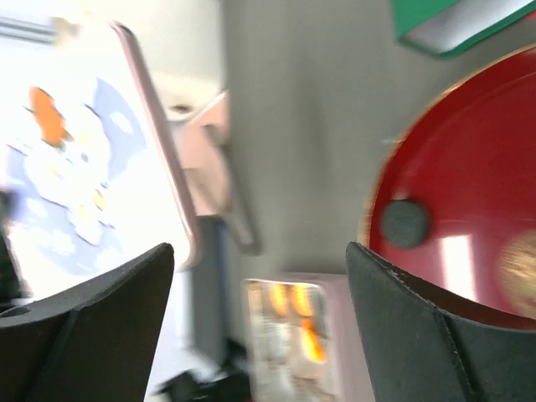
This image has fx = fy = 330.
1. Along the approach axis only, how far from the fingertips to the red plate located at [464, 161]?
Around 11.2 centimeters forward.
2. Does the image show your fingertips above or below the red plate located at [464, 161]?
In the image, the fingertips are below the red plate located at [464, 161].
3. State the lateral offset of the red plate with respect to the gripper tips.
Something like 16.1 centimeters right.
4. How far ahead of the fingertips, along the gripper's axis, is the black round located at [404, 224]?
9.4 centimeters in the pointing direction.
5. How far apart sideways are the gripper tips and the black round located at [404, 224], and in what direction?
Just about 12.7 centimeters right.
